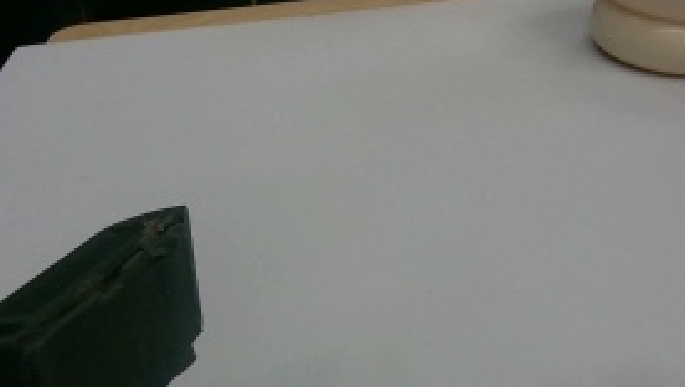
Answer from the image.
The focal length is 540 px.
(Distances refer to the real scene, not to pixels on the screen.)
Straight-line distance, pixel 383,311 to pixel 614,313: 0.079 meters.
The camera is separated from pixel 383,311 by 0.185 meters.
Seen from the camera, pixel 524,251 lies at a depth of 0.201 meters.
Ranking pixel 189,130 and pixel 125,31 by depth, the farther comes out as pixel 125,31.
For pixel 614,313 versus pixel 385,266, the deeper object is pixel 385,266.
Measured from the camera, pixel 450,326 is 0.177 meters away.
